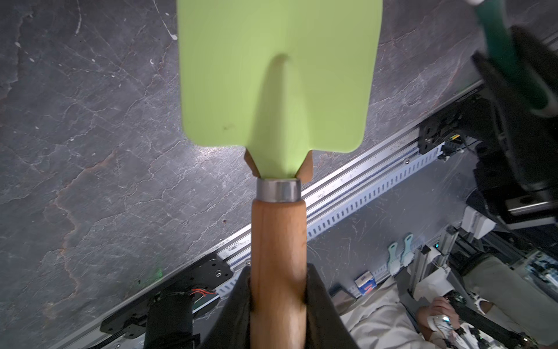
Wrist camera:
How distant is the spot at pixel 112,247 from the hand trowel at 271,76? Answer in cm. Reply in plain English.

It's about 29.9cm.

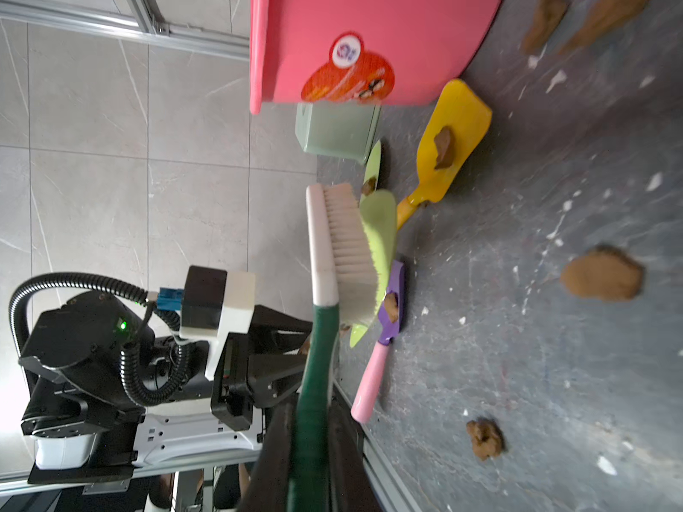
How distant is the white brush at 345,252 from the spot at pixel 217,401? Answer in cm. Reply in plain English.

It's about 17.0cm.

